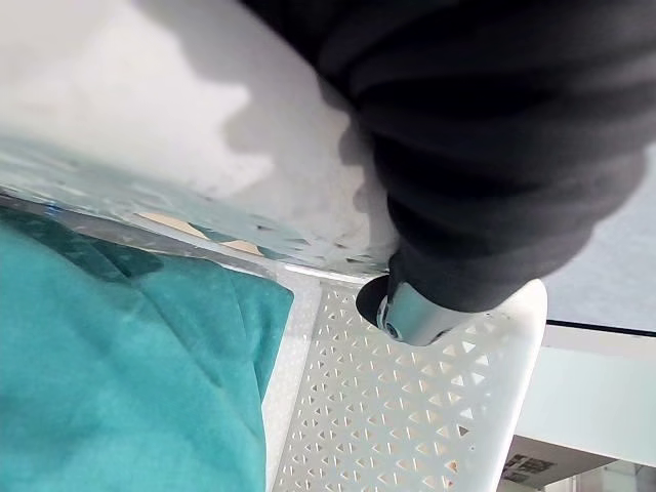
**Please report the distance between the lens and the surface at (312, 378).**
25.9 centimetres

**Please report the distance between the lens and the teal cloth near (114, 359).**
11.3 centimetres

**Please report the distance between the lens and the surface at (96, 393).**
10.8 centimetres

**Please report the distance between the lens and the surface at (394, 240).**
7.5 centimetres

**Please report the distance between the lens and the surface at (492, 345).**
17.7 centimetres

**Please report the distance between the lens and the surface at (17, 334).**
9.3 centimetres

